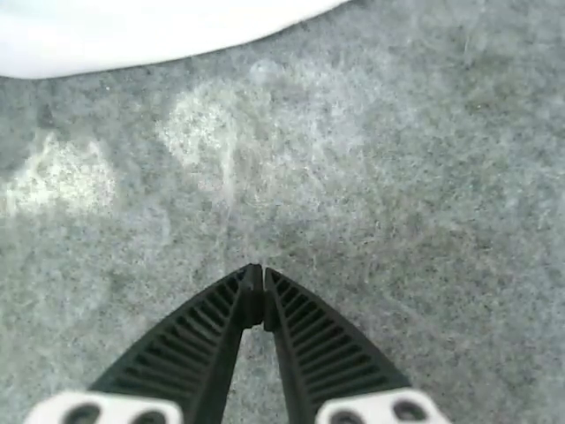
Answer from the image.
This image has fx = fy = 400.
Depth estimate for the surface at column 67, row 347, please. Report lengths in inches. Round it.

5 in

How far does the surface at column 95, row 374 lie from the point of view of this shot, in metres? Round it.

0.14 m

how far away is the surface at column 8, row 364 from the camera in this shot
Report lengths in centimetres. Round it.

14 cm

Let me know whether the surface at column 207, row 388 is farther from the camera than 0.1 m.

No

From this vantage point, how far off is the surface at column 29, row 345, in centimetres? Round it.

14 cm

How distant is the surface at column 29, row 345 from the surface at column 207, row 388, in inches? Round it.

4 in

